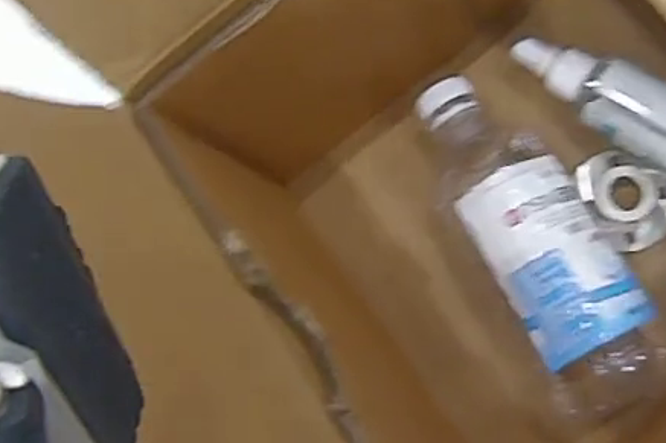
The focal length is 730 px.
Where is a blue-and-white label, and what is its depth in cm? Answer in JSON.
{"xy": [576, 294], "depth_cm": 32.6}
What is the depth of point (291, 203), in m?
0.415
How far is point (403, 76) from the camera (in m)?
0.409
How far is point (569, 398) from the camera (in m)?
0.376
